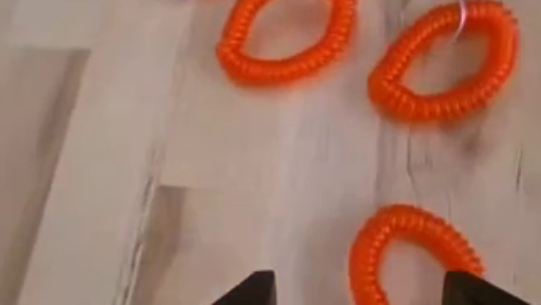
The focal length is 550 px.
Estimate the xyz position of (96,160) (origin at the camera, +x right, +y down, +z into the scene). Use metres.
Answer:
(-0.069, 0.004, 0.226)

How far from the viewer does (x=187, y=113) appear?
22.3 centimetres

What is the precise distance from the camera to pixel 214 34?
0.767ft

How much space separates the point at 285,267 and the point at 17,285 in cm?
10.5

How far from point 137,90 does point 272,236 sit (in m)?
0.087

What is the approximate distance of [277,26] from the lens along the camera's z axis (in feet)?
0.739

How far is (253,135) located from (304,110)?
0.071ft

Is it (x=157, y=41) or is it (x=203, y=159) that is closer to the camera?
(x=203, y=159)

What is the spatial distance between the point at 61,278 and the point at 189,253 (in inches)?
2.02

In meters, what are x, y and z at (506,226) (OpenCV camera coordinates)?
(0.080, 0.025, 0.177)

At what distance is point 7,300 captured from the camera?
0.212 meters

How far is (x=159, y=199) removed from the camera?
0.697 feet

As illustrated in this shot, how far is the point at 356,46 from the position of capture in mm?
215

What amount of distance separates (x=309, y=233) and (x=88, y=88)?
115 mm

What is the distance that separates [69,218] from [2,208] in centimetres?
3.1

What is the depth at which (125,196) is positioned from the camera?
0.216 metres

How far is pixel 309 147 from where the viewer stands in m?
0.205

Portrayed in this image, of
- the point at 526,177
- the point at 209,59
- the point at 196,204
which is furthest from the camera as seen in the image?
the point at 209,59

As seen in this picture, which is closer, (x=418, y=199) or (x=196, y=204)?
(x=418, y=199)

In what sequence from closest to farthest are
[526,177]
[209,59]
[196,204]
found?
[526,177]
[196,204]
[209,59]

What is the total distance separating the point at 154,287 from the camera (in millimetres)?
200

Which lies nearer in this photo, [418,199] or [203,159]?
[418,199]

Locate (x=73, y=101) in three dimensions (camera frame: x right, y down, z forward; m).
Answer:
(-0.082, -0.021, 0.239)
